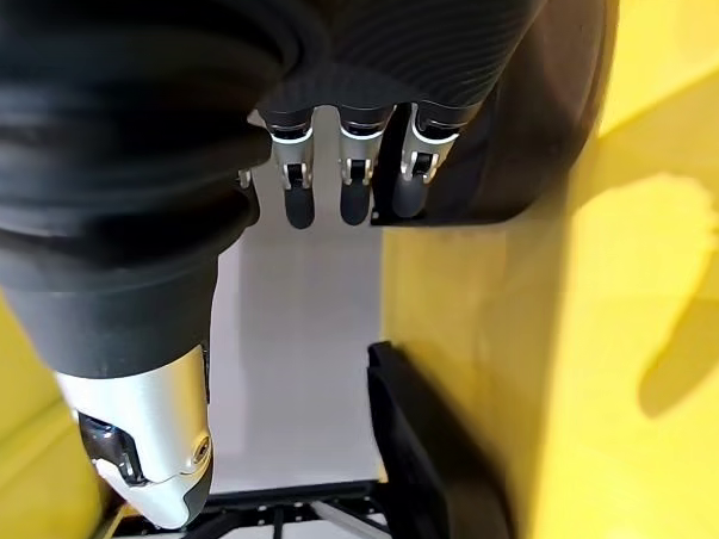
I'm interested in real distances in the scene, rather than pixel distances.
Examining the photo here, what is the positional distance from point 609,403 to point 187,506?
6.38 inches

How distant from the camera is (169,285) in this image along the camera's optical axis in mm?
59

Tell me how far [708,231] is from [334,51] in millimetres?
132

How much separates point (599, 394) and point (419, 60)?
157mm

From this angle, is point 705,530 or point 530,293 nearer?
point 705,530

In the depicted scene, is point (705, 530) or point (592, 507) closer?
point (705, 530)

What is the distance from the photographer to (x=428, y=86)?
0.084 meters

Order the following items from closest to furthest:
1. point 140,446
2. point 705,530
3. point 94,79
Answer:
point 94,79
point 140,446
point 705,530

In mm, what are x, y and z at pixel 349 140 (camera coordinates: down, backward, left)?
(-51, -151, 4)

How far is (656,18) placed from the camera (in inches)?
5.61

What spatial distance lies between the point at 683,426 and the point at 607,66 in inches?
5.44

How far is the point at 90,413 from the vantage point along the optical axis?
68 mm

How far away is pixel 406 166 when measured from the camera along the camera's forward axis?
14.9 cm

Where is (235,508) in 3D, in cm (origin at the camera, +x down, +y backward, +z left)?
(37.8, -56.5, 19.6)

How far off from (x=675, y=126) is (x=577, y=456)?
13.9cm

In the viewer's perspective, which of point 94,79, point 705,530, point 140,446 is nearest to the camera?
point 94,79

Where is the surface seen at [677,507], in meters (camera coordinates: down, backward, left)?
(0.084, -0.133, -0.112)

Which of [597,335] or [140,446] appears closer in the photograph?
[140,446]

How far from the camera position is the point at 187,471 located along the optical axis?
8.0 cm

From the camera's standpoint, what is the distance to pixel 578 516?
172mm

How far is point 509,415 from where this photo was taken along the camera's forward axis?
0.730ft

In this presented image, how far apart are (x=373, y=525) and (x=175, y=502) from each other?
560 millimetres

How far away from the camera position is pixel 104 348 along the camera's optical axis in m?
0.060
